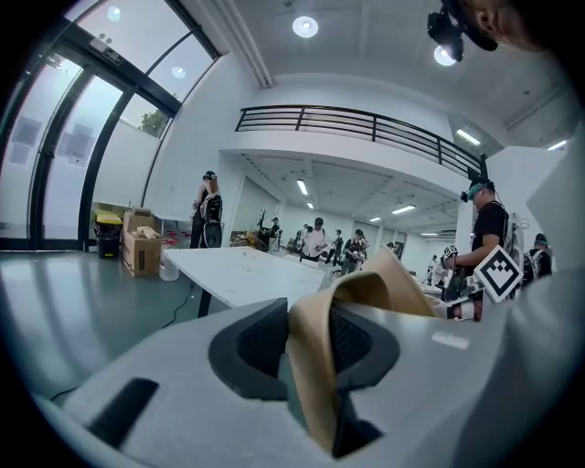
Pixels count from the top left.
farther object (the table at column 238, row 275 | the spot at column 365, row 186): spot at column 365, row 186
the spot at column 181, row 239 distance from viewpoint (m): 1.91
the spot at column 230, row 211 compared to the spot at column 172, row 215, nearer: spot at column 172, row 215
distance camera to the spot at column 212, row 223 (m): 1.90
